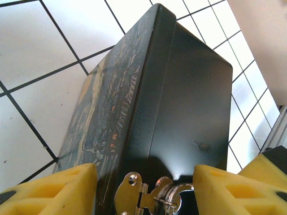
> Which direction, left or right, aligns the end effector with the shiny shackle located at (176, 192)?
right
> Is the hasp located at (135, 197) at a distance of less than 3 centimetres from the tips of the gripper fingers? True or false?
true
